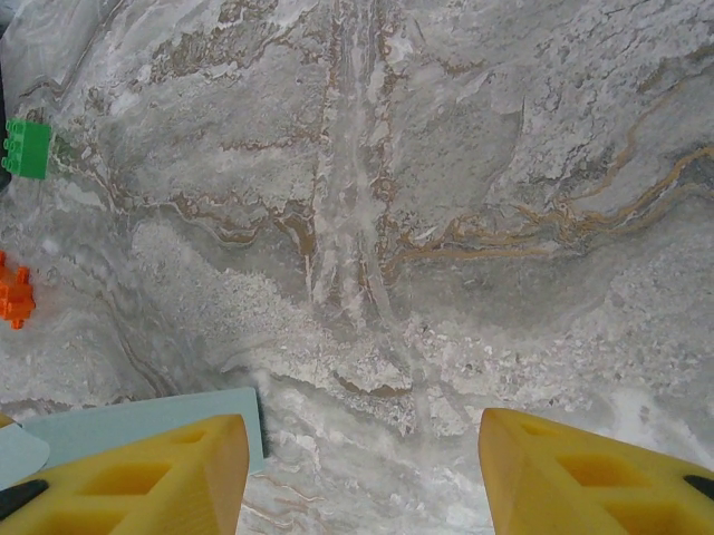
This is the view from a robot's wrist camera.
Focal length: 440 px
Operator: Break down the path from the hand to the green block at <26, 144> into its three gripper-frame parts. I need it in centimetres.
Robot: Move the gripper 28.6 cm to the left, 1.0 cm up and 31.4 cm forward.
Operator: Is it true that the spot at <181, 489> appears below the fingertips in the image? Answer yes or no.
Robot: Yes.
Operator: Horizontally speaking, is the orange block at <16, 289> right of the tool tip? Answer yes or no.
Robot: no
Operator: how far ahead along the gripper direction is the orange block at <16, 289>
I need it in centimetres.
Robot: 27.7 cm.
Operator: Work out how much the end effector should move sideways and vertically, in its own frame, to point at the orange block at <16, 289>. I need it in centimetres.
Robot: The sideways and vertical offset from the gripper's axis to the orange block at <16, 289> is 31.0 cm to the left and 11.2 cm down.
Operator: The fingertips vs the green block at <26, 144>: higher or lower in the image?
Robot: The fingertips are lower in the image.
